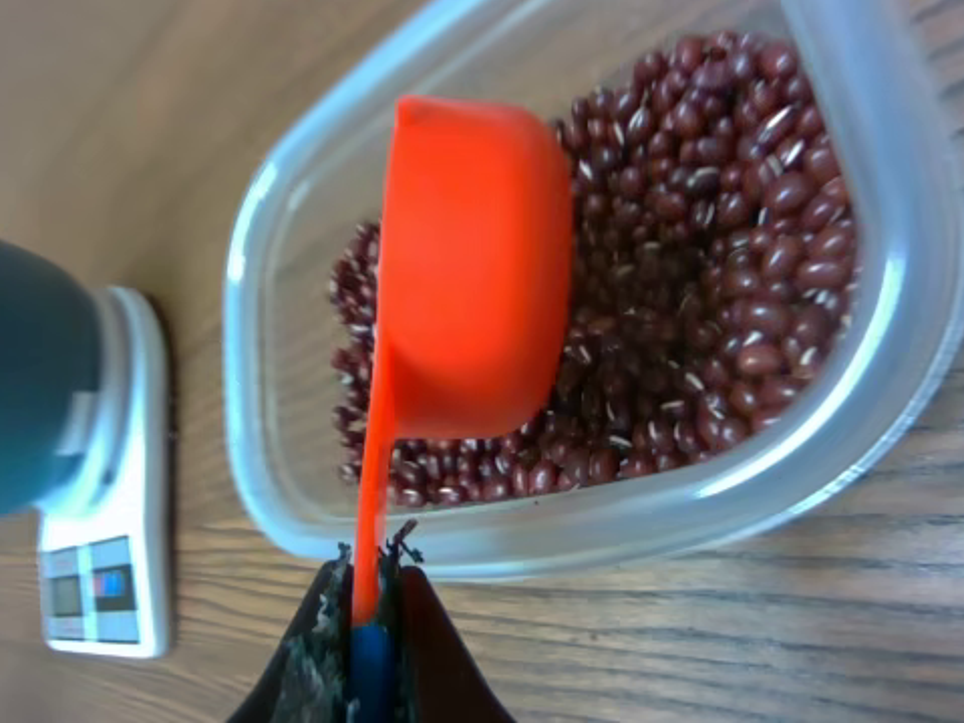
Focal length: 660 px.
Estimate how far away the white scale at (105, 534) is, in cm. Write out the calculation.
Real size ≈ 20.4 cm
Edge pixels: (101, 291), (104, 653)
Apparent size = √((104 − 101)² + (653 − 291)²) = 362 px
Distance from the camera = focal length × real size ÷ apparent size = 660 × 20.4 ÷ 362 = 37.2 cm
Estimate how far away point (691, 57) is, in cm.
13.5
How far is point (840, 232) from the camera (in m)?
0.112
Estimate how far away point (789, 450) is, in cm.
9.2
